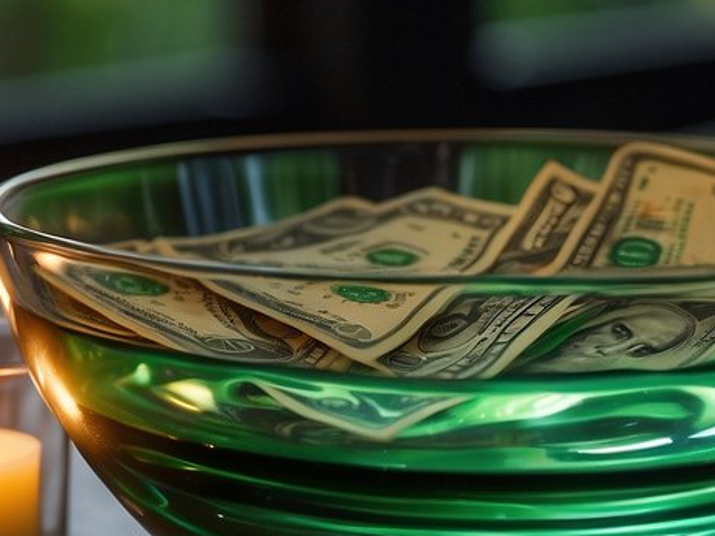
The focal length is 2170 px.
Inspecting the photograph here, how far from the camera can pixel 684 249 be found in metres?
0.71

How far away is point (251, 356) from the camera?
59 cm

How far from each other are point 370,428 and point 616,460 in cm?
6

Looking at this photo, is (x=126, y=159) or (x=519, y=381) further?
(x=126, y=159)

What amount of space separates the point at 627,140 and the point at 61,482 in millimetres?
228

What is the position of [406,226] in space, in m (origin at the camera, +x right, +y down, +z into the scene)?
(0.02, -0.01, 0.75)

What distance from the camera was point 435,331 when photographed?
23.9 inches

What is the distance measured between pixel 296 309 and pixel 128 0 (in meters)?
2.92

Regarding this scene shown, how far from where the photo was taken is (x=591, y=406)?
20.8 inches

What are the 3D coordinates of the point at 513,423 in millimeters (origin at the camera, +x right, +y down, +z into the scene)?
(38, 38, 527)

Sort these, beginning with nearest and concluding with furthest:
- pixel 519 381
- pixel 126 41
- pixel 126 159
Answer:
pixel 519 381 < pixel 126 159 < pixel 126 41

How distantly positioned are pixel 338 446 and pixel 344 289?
2.8 inches

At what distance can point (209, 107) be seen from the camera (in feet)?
8.10

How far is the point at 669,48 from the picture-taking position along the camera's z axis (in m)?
3.02

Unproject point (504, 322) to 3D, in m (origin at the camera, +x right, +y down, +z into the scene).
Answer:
(0.04, 0.01, 0.59)

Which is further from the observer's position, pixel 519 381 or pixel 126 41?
pixel 126 41

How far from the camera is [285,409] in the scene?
541mm

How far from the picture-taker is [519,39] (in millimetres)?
3007

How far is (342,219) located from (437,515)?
9.4 inches

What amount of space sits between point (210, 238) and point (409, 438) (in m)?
0.23

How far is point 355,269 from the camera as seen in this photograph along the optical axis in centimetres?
72

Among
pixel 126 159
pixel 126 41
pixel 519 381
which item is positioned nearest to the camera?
pixel 519 381
